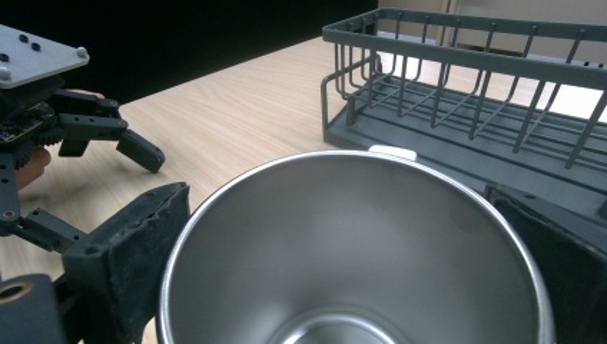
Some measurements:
**Question:** Out of the point at 360,301 and the point at 26,123, which is closer in? Reply in plain English.
**Answer:** The point at 360,301 is closest.

**Question:** how far away is the point at 360,301 from the point at 467,123
No need to be exact. Reply in plain English.
**Answer:** About 203 mm.

**Question:** Along the viewing direction, how far away is the point at 33,108? No need to be exact. Reply in plain English.
**Answer:** Close to 217 mm.

**Question:** How much distance lies between the point at 33,108 and the point at 26,123, point to point? No need to be exact. Reply in plain English.
**Answer:** Around 14 mm.

**Question:** how far away is the point at 576,35 from the camera in this shot
No need to be exact. Reply in plain English.
**Answer:** Roughly 211 mm.

**Question:** How far from the camera would you say the point at 335,96 is? No need to be exact. Reply in plain English.
**Answer:** Somewhere near 395 mm.

**Question:** distance camera the point at 467,123
No need to be exact. Reply in plain English.
**Answer:** That's 249 mm.

**Question:** How distant is the point at 335,96 from the point at 83,188? No need to be exact. Reply in plain English.
**Answer:** Looks like 287 mm.

